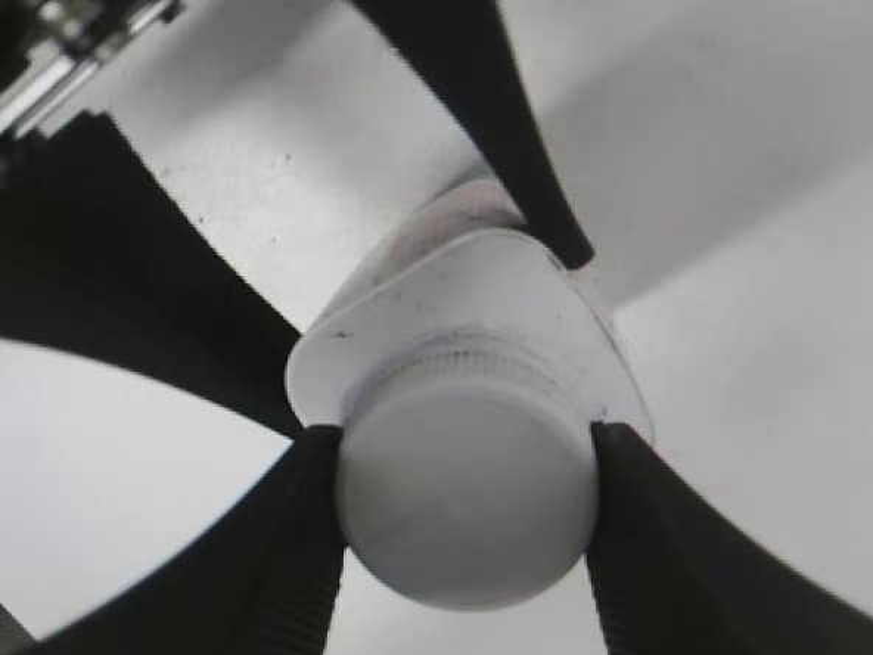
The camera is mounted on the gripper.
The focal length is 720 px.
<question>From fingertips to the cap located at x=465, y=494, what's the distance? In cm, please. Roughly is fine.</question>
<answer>2</answer>
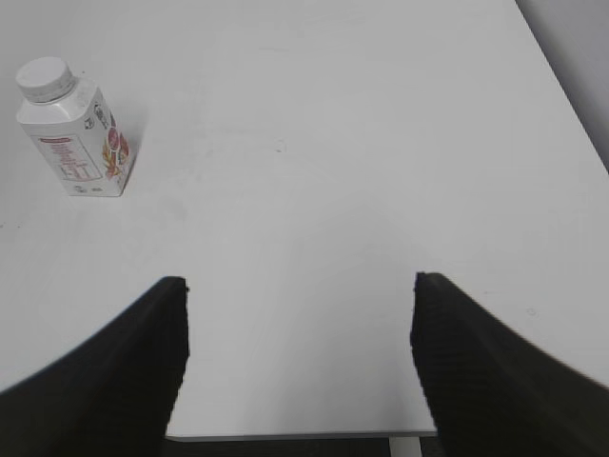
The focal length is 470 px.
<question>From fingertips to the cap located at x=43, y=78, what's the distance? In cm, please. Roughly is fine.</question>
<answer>34</answer>
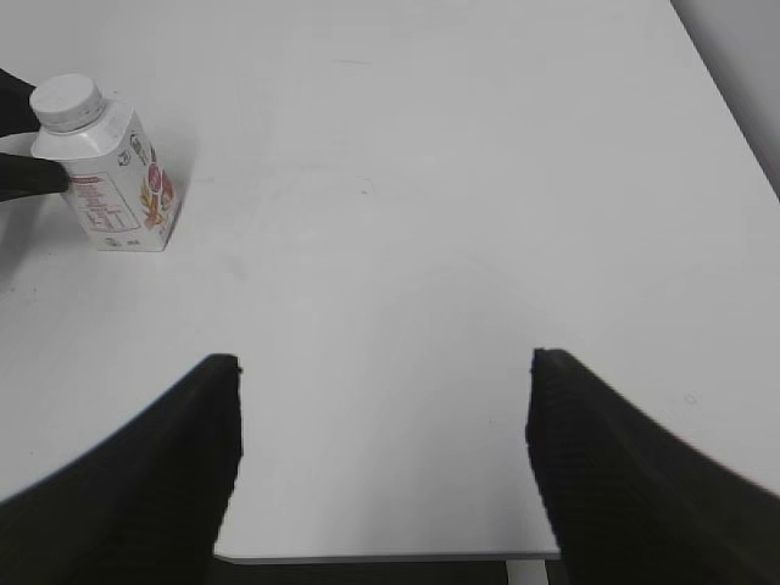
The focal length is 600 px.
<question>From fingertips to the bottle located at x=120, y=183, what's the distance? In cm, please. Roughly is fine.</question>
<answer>34</answer>
